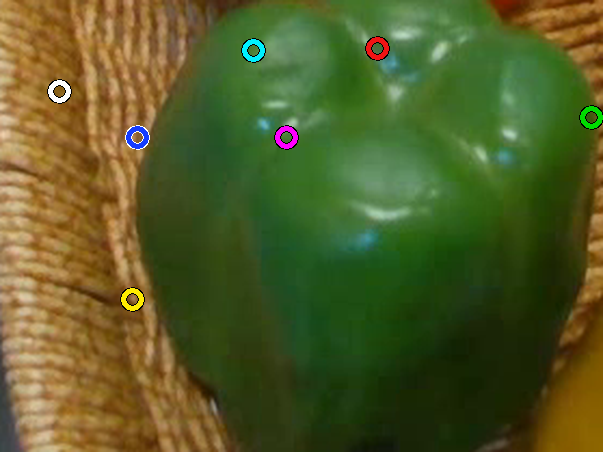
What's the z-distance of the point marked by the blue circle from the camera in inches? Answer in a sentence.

I'd say 10.2 in.

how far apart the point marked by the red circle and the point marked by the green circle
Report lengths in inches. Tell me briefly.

Estimated: 1.3 in.

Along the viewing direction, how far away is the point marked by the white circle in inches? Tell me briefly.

Close to 9.7 in.

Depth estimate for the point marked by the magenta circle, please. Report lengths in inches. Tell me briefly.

About 7.4 in from the camera.

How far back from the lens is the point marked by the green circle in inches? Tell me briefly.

Around 7.6 in.

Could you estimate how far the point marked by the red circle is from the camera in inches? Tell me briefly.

Roughly 7.6 in from the viewpoint.

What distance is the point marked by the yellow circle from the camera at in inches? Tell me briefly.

Somewhere near 9.5 in.

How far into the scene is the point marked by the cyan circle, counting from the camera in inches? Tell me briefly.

Approximately 7.6 in.

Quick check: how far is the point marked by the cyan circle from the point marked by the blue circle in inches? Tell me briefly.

Best guess: 2.8 in.

